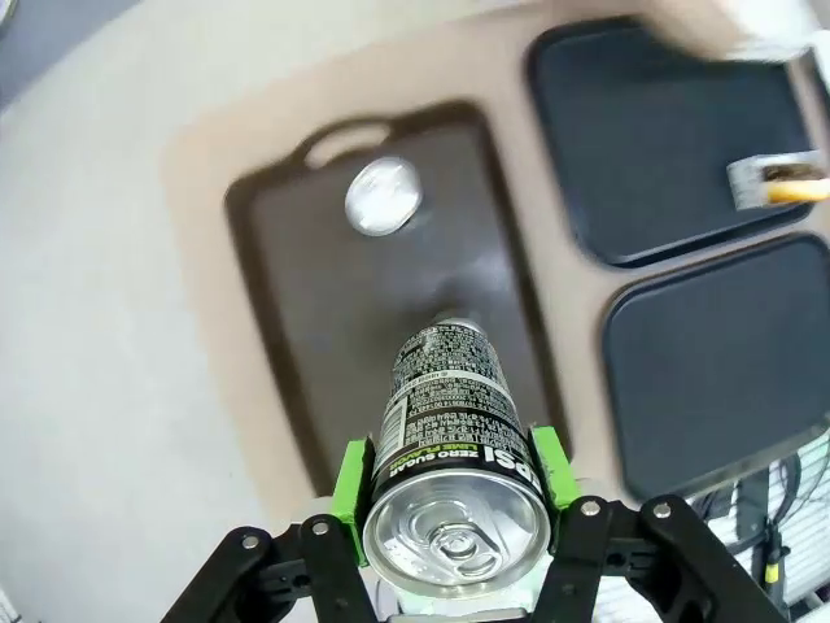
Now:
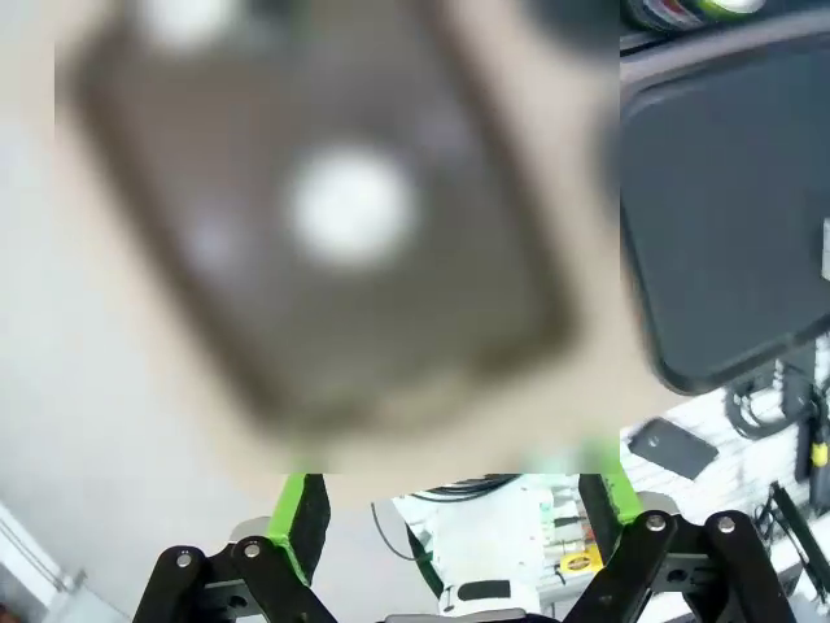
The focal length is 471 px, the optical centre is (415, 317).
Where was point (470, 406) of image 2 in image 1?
hidden
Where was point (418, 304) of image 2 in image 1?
hidden
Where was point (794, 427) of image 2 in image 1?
[748, 550]
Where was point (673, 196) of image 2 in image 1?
[649, 363]
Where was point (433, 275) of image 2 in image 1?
hidden
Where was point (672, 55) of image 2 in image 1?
[661, 265]
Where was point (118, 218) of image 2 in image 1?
[246, 314]
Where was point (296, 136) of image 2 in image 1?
[402, 291]
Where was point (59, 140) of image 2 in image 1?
[204, 238]
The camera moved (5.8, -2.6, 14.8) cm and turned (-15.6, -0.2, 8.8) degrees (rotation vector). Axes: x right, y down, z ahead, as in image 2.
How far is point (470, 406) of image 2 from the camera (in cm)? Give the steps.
Match in image 1: hidden, so can't triangulate
Estimated depth ≈ 39.1 cm
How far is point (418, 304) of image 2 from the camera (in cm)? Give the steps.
Match in image 1: hidden, so can't triangulate
Estimated depth ≈ 35.3 cm
